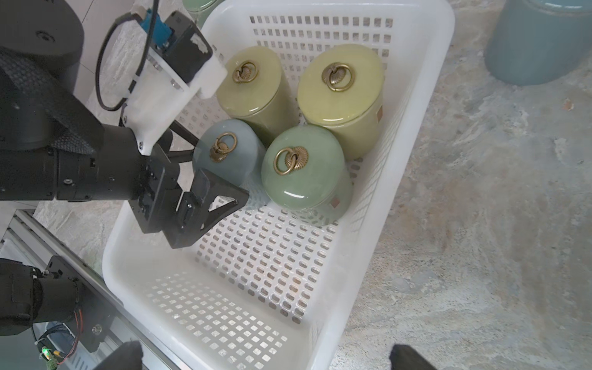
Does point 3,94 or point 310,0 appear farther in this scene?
point 310,0

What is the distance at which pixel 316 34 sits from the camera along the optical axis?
0.298 metres

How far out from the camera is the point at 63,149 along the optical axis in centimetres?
15.6

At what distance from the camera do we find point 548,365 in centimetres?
23.4

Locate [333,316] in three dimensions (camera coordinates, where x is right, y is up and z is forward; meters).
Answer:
(0.027, -0.091, 0.190)

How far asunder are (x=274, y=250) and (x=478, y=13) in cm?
35.7

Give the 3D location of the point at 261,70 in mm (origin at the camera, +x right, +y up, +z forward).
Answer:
(-39, 114, 285)

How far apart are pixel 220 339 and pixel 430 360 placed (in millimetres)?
204

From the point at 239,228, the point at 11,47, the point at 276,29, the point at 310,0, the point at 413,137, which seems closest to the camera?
the point at 11,47

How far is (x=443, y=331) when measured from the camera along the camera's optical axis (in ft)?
0.850

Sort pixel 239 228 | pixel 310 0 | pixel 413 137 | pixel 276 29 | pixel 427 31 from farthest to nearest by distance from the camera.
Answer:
pixel 239 228, pixel 276 29, pixel 310 0, pixel 427 31, pixel 413 137

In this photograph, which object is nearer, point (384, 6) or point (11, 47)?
point (11, 47)

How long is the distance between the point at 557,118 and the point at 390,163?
7.85 inches

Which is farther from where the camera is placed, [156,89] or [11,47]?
[156,89]

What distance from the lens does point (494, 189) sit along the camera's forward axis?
0.933ft

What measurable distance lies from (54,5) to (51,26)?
0.017m

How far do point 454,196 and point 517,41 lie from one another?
5.45 inches

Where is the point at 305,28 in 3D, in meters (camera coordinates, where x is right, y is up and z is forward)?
(0.008, 0.158, 0.298)

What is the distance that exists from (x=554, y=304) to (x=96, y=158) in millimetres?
391

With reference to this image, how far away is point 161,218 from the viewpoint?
0.675ft

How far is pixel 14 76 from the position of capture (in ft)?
0.358

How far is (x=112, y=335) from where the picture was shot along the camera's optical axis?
0.360m

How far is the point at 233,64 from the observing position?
0.980 ft
